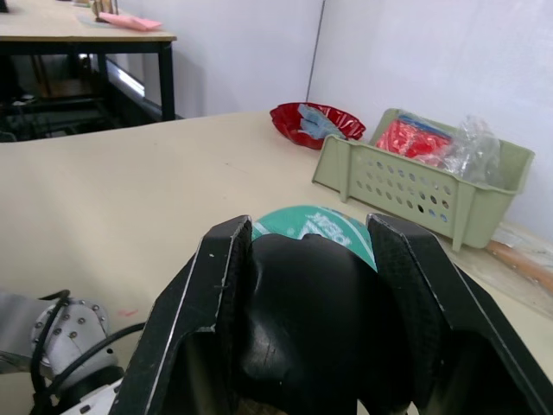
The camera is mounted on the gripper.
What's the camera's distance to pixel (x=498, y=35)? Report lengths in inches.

24.9 in.

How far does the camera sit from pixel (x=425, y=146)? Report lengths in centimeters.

62.4 cm.

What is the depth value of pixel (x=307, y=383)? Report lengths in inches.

2.4 in.

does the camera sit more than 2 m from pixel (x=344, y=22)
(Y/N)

N.

